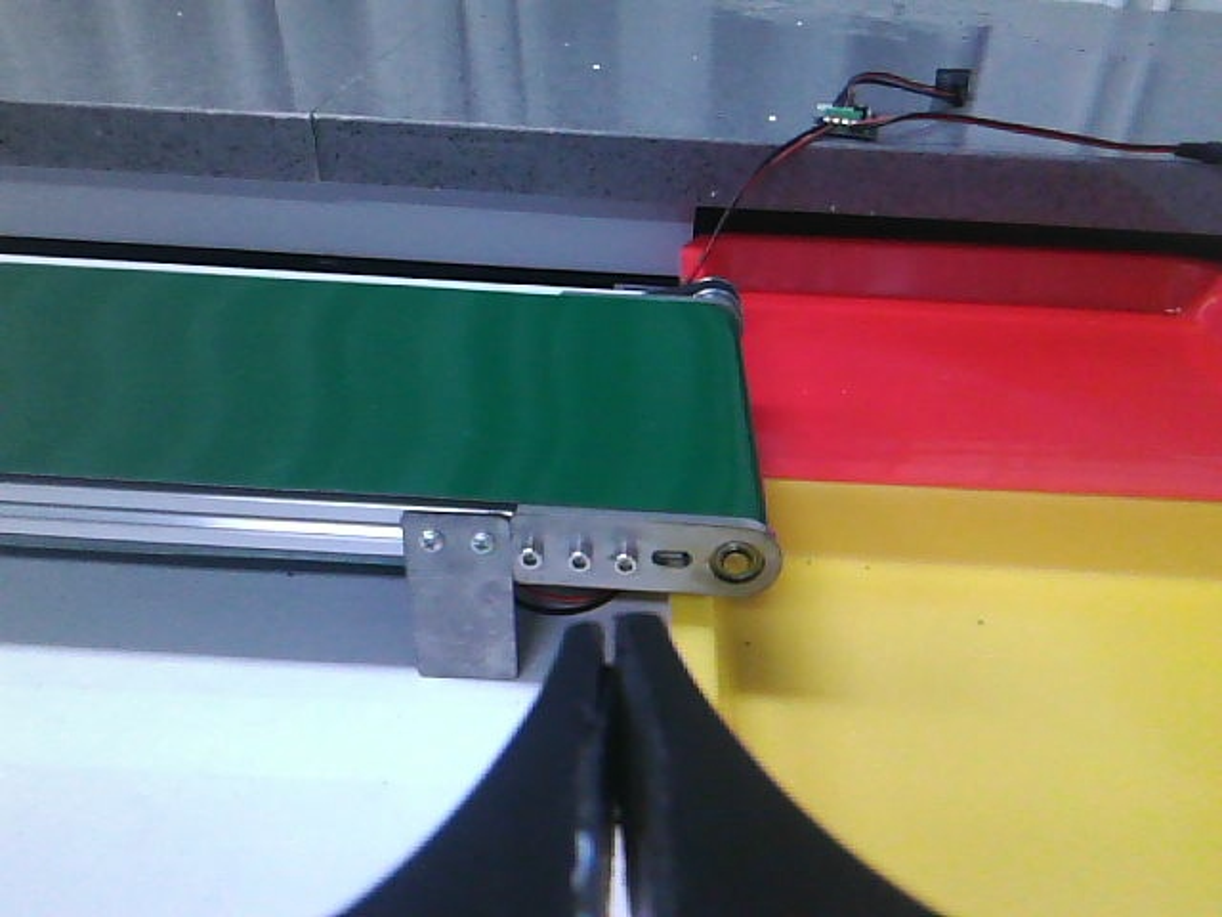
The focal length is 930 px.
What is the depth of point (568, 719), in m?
0.089
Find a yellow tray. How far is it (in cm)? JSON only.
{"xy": [955, 726], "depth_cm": 30.2}
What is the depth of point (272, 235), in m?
0.590
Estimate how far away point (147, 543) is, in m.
0.303
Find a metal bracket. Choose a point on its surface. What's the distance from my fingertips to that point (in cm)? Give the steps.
Where the fingertips would meet: pixel (623, 692), depth ≈ 11.7 cm
Metal bracket: pixel (468, 593), depth ≈ 30.0 cm
Ahead = object depth - fingertip depth = 30.0 - 11.7 = 18.3 cm
Right of the fingertips ≈ -4.9 cm
Down from the fingertips ≈ 1.8 cm
Straight-line distance = √(ahead² + right² + down²) = √(18.3² + (-4.9)² + 1.8²) = 19.0 cm
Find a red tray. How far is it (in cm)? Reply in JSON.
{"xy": [955, 383], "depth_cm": 48.5}
